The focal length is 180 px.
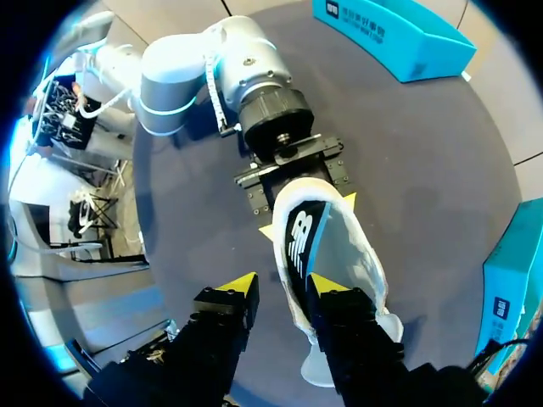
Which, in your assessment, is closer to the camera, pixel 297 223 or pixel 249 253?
pixel 297 223

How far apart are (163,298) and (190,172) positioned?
0.901ft

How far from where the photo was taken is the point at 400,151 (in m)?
0.228

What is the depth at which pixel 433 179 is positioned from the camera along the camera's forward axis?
0.699 feet

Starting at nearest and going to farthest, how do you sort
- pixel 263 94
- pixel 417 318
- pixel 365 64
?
pixel 263 94, pixel 417 318, pixel 365 64

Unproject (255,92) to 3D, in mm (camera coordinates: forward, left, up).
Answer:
(174, 32, 134)

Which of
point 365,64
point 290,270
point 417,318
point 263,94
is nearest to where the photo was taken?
point 263,94

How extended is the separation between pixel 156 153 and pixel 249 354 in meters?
0.459

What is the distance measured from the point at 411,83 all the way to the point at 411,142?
0.159 metres

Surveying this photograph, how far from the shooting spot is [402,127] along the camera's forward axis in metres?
0.230

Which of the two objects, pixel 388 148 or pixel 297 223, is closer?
pixel 297 223

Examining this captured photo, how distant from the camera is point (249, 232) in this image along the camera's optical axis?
0.854ft

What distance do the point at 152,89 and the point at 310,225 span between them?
10.11 inches

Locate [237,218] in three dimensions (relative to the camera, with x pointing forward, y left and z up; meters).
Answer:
(0.266, 0.069, -0.015)

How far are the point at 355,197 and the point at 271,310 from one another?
0.210 metres

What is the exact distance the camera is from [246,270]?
0.838 feet

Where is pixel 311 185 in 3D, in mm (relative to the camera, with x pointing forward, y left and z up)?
(137, -22, 18)

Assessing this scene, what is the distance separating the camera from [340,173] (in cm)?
19.9

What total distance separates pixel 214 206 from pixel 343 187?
7.82 inches

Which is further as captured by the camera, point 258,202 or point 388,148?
point 388,148

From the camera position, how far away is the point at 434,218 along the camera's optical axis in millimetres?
208

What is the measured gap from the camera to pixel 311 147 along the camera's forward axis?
0.190 metres

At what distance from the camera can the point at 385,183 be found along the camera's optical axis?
23.0cm
